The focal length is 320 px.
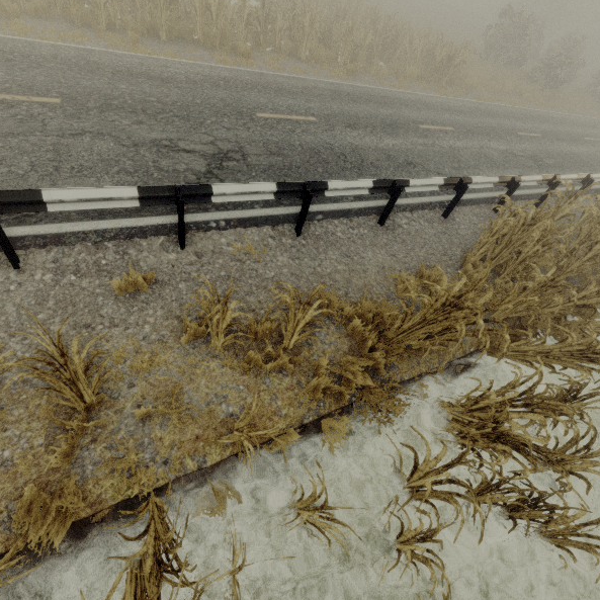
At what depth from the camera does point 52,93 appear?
6378mm

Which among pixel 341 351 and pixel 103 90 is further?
pixel 103 90

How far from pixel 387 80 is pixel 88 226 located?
15299 millimetres

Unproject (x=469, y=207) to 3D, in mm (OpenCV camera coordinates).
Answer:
(4414, -2389, 8360)

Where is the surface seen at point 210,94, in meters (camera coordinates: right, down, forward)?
(-2.28, -5.26, 8.24)

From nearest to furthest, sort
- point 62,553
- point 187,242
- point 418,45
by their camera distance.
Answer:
point 62,553 → point 187,242 → point 418,45

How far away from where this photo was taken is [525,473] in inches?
133

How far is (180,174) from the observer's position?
5.84m

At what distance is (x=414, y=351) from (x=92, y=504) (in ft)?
13.1

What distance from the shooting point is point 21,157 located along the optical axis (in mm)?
5056

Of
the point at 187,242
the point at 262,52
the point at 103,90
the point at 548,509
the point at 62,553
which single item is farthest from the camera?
the point at 262,52

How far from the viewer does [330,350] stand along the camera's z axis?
4.51m

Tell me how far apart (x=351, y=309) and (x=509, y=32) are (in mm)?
32048

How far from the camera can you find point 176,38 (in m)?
11.2

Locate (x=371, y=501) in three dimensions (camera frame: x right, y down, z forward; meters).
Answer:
(0.92, 2.57, 4.16)

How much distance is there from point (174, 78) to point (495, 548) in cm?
1145

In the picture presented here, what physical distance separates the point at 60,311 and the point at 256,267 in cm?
260

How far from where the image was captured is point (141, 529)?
3.15 meters

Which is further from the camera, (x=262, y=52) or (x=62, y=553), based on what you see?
(x=262, y=52)

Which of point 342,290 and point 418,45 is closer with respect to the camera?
point 342,290

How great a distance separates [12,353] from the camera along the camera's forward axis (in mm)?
3437

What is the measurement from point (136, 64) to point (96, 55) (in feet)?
3.05
